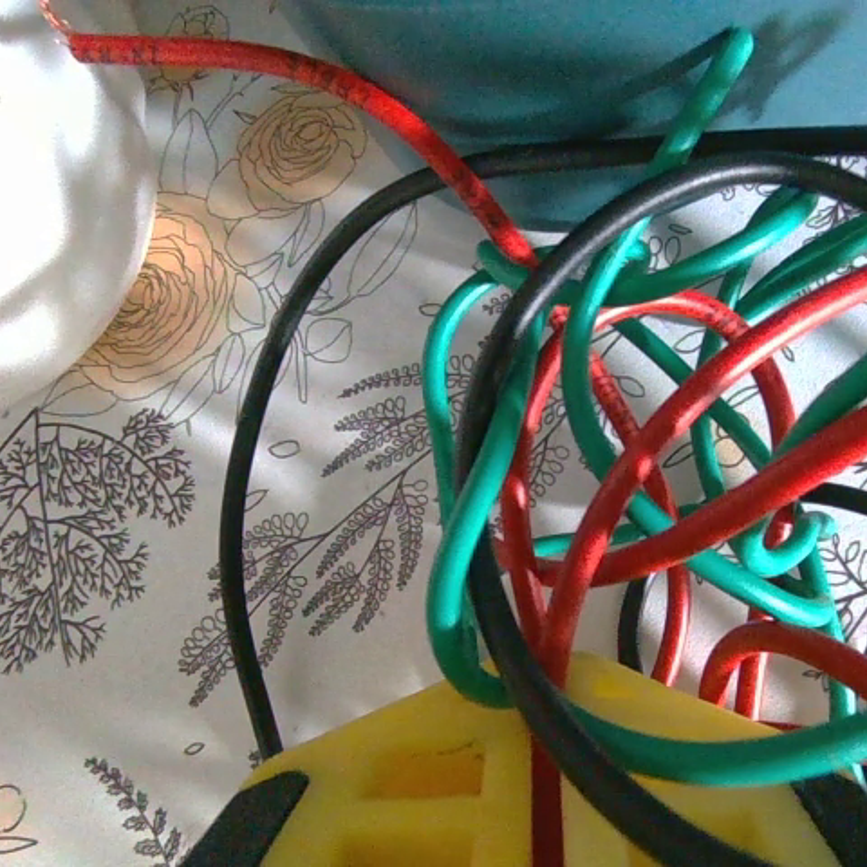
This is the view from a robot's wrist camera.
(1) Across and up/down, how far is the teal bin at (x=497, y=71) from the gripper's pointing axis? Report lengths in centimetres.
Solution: Left 0.6 centimetres and up 7.4 centimetres.
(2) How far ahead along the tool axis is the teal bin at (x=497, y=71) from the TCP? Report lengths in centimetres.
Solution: 1.6 centimetres.
